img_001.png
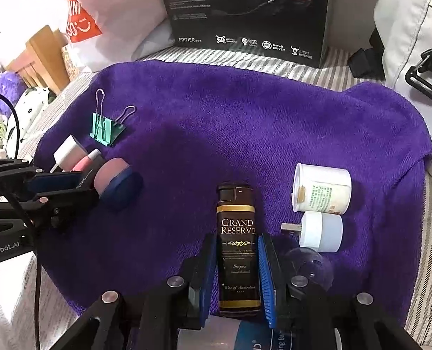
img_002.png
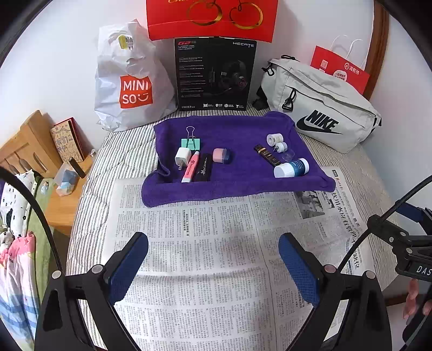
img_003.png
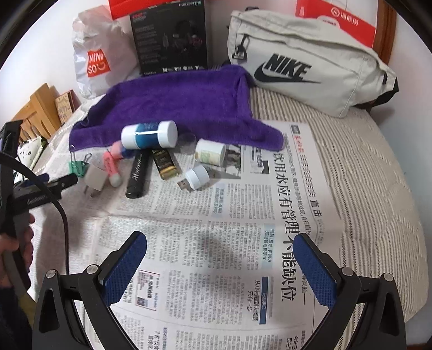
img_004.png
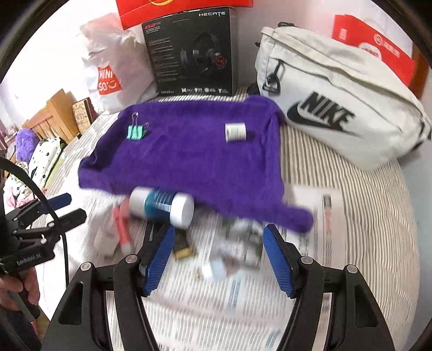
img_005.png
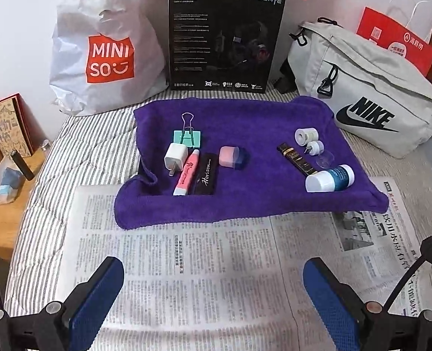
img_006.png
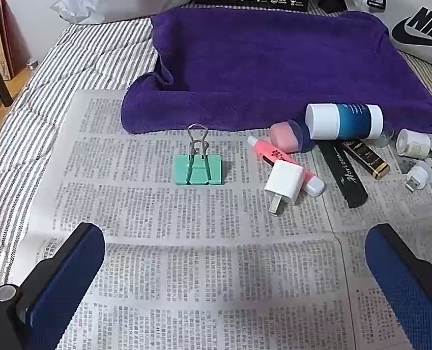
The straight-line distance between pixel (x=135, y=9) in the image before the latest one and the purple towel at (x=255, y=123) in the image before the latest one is 286 millimeters.
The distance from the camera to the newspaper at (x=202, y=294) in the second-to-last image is 220 millimeters.
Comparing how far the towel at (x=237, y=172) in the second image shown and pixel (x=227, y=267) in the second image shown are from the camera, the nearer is pixel (x=227, y=267) in the second image shown.
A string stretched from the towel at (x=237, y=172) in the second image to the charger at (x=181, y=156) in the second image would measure 117 millimeters.
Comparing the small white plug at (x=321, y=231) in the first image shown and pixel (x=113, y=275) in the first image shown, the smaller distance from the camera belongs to the small white plug at (x=321, y=231) in the first image shown.
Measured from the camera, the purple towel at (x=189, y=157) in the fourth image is 263 millimeters away.
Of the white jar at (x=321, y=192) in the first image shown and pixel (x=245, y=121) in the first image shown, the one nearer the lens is the white jar at (x=321, y=192) in the first image shown.
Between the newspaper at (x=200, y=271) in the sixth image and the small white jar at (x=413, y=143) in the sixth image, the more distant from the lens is the small white jar.
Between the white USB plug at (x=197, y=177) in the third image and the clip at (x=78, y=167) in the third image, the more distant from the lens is the clip.
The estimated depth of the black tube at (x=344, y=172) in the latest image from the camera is 276 millimeters.
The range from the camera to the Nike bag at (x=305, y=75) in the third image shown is 263 millimeters.
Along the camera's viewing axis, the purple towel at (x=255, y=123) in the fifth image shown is 401 millimeters out.
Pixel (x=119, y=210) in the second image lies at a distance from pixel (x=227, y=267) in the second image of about 221 millimeters.
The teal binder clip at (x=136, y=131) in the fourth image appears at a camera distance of 297 millimeters.
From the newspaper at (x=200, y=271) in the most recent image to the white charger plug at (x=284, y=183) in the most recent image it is 97 millimeters.
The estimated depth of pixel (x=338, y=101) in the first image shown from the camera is 133 millimeters.
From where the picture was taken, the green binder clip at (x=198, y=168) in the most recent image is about 279 millimeters away.
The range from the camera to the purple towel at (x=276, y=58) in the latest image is 394 millimeters.
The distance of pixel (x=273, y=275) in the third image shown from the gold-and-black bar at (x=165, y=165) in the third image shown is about 179 millimeters.
